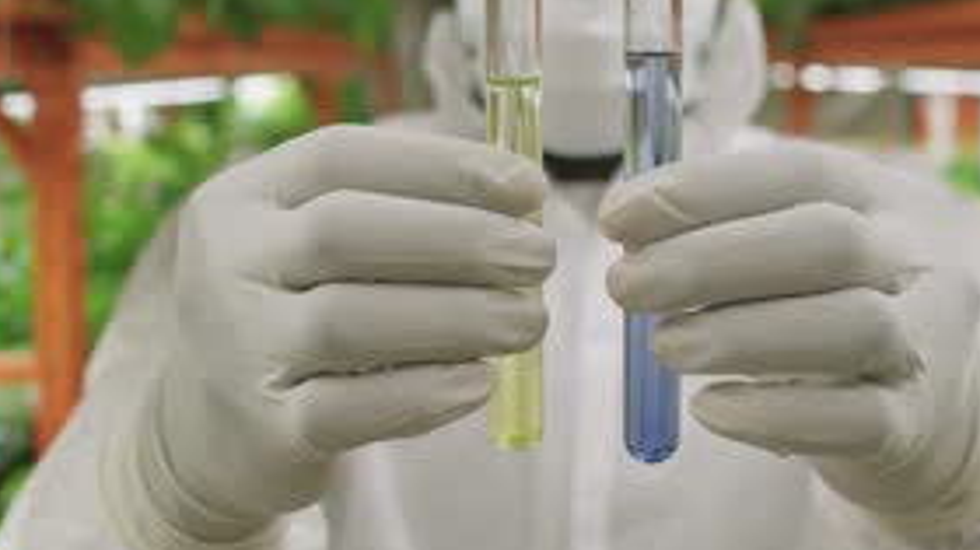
the white latex glove located at <320, 334> est. width: 10.8 centimetres
object length the yellow liquid located at <516, 366>: 11.3 centimetres
camera depth of the glass test tube located at <516, 124>: 65.4 centimetres
